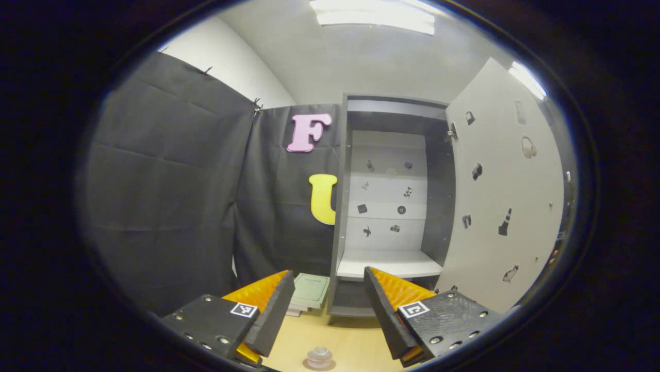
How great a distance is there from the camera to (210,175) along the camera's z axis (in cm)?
83.6

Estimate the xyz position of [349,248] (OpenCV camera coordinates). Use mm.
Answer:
(102, 320, 727)

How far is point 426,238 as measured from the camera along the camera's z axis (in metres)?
0.61

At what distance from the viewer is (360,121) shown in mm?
611

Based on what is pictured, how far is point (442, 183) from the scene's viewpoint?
1.710 ft

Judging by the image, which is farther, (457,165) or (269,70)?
(269,70)

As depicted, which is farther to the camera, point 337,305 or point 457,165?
point 337,305

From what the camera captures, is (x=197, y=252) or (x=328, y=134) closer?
(x=197, y=252)

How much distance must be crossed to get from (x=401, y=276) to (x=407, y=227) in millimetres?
308

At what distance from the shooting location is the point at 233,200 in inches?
39.95

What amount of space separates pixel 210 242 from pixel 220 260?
16.1 cm

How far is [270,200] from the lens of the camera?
39.96 inches

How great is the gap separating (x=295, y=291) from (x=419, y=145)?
1.00 meters

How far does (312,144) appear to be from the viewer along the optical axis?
106.5 centimetres

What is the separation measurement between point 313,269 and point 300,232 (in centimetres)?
28.9

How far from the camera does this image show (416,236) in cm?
66.6

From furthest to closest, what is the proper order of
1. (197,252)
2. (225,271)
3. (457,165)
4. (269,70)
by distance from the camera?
(269,70), (225,271), (197,252), (457,165)

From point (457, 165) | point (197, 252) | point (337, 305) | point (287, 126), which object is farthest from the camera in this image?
point (287, 126)

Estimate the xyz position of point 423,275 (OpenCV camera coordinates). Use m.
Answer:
(0.314, 0.327, 0.406)

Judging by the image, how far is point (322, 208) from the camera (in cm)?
95.3

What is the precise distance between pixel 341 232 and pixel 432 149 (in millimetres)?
562

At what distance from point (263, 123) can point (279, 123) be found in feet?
0.47

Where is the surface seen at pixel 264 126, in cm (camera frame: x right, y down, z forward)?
(-50.0, -55.1, 113.3)
